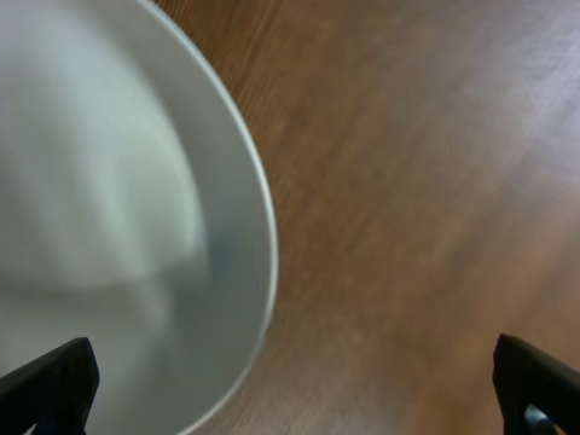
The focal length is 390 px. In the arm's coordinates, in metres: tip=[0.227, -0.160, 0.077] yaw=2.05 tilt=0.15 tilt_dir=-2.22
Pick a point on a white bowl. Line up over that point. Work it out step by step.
White bowl: at (81, 236)
Spot straight below the gripper: (300, 236)
Gap right in the picture ≈ -0.106 m
Gap up in the picture ≈ -0.004 m
Picture right, in the arm's axes = (cos(yaw), sin(yaw)) = (cos(2.05), sin(2.05)) = (-0.461, 0.887)
Picture up, in the arm's axes = (-sin(yaw), cos(yaw)) = (-0.887, -0.461)
Move = gap right × picture right + gap up × picture up = -0.106 × (-0.461, 0.887) + (-0.004) × (-0.887, -0.461) = (0.052, -0.092) m
Target = tip + move = (0.227, -0.160) + (0.052, -0.092) = (0.279, -0.252) m
Distance to move = √(0.052² + (-0.092)²) = 0.106 m
Lined up to begin with (within 0.02 m)? 0.106 ≥ 0.02, so no
